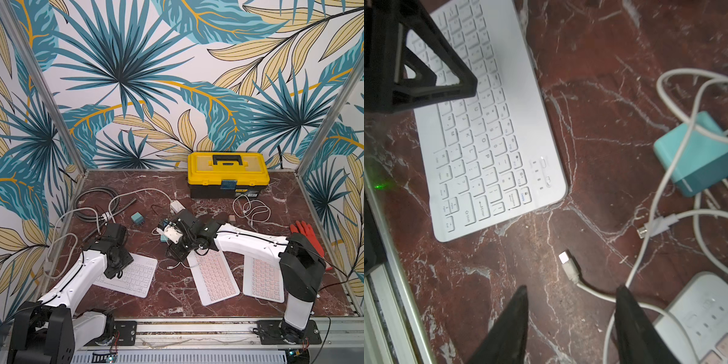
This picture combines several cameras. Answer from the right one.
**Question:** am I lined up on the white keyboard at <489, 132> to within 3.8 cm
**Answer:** no

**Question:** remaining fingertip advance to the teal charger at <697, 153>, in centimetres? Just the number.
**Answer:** 7.1

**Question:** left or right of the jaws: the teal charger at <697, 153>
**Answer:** right

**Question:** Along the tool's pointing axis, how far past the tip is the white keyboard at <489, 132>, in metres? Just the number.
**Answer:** 0.143

